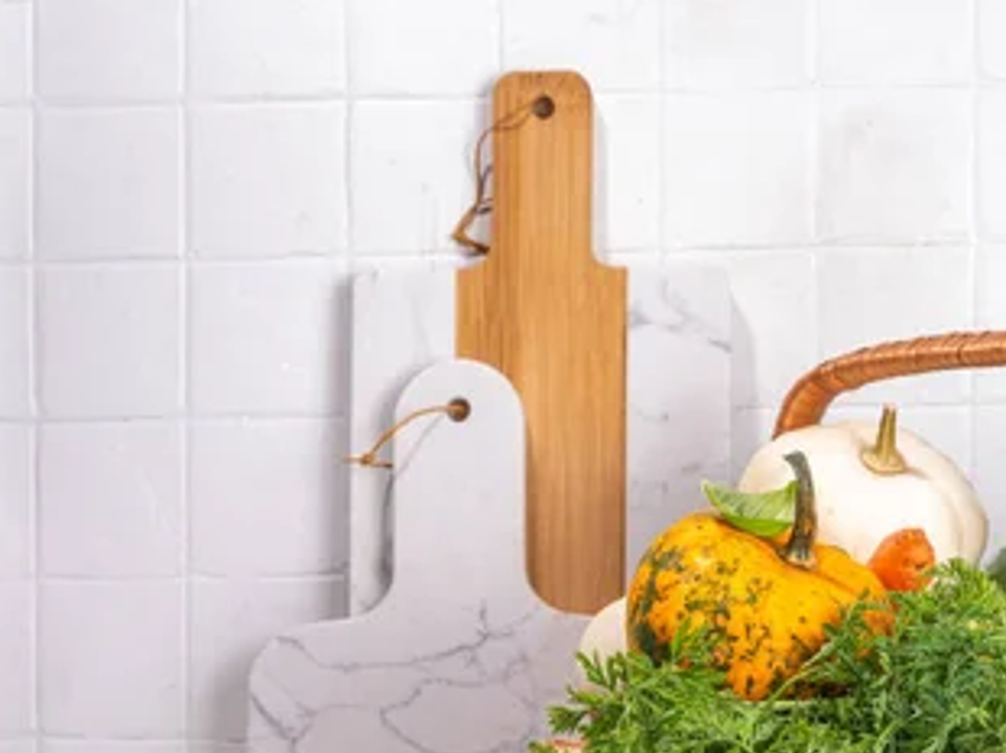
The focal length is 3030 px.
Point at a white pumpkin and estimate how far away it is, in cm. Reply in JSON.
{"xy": [877, 488], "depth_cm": 150.5}
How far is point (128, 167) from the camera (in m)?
1.796
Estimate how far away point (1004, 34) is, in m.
1.784
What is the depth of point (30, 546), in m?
1.799
